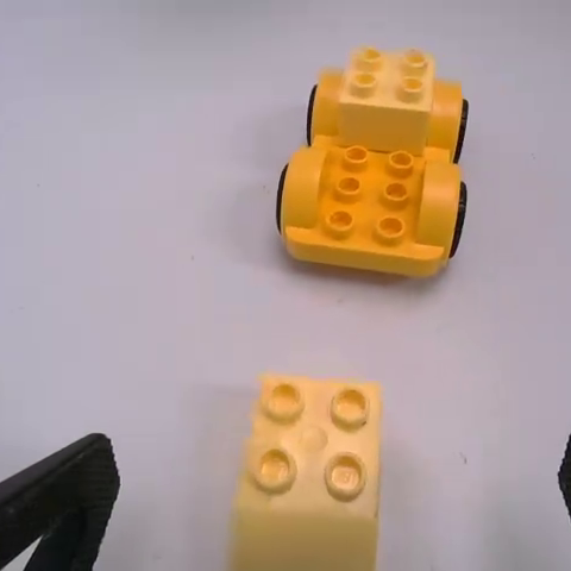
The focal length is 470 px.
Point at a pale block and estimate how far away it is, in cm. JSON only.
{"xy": [312, 476], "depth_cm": 10.1}
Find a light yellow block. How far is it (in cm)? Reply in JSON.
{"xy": [388, 101], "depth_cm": 15.7}
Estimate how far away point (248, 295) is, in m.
0.158
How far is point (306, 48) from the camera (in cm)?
24.9
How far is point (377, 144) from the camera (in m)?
0.168
